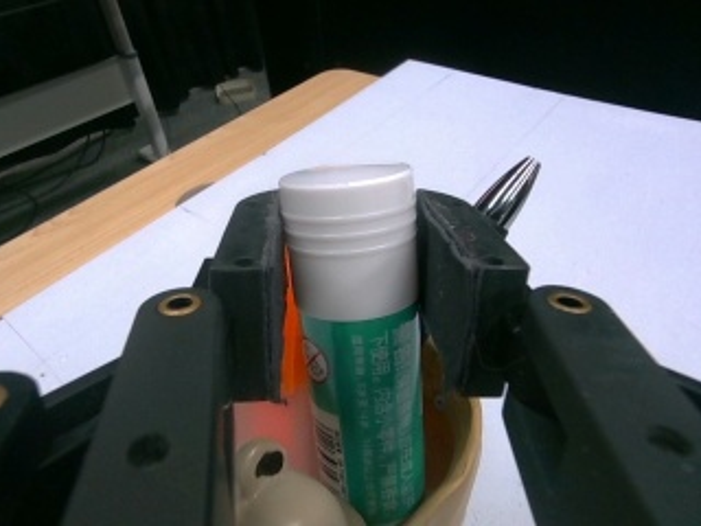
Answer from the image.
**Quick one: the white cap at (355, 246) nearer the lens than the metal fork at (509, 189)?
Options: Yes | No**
Yes

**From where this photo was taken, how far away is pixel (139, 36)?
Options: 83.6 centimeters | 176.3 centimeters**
176.3 centimeters

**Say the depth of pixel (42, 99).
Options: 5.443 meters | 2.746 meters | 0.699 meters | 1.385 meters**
1.385 meters

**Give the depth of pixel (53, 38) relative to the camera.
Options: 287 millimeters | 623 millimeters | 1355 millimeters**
1355 millimeters

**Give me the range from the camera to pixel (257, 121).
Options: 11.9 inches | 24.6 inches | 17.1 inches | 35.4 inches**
17.1 inches

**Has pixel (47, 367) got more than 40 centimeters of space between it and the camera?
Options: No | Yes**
No

